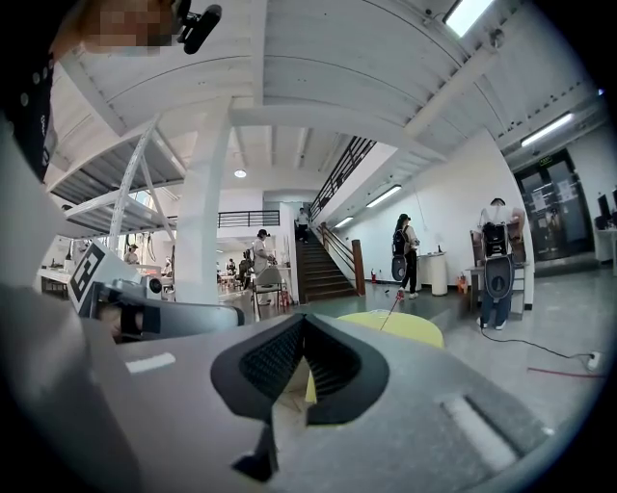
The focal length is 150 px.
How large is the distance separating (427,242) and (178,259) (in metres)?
3.759

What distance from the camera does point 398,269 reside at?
2.465 m

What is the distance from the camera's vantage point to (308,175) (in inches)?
296.57

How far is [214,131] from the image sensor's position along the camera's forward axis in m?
0.923

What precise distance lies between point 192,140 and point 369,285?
8.112m

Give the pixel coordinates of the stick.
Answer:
[398,296]

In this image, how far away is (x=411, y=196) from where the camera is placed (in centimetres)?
285.4

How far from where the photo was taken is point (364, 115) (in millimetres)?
1359

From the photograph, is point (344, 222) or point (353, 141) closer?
point (353, 141)

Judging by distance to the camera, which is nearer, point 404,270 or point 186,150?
point 404,270

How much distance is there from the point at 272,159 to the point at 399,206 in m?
6.174

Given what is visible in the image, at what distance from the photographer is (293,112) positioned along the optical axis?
1.187 m

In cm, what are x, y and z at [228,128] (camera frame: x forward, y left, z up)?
(112.8, 78.2, 115.1)

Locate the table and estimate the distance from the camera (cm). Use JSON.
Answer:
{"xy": [410, 330], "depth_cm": 55.8}

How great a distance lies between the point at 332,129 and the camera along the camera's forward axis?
1427 millimetres

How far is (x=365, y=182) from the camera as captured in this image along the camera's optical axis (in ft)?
8.816

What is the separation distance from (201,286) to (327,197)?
5007mm

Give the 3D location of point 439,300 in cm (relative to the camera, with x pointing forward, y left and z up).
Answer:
(168.9, -200.2, -87.2)

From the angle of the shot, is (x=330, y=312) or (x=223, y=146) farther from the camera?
(x=330, y=312)
